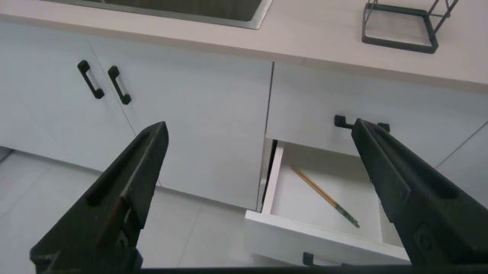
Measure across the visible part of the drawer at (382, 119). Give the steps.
True span ≈ 34.4 cm
Edges: (270, 102), (473, 133)
Apparent span = √((473 - 270)² + (133 - 102)²) = 205 px
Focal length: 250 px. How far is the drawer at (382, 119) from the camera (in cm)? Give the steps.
Distance = focal length · true span / apparent span = 250 · 34.4 / 205 = 42.0 cm
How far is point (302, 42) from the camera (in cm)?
38.5
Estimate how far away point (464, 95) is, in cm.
36.1
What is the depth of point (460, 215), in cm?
7.1
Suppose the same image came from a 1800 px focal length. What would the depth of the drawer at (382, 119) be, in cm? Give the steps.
Distance = focal length · true span / apparent span = 1800 · 34.4 / 205 = 302.0 cm
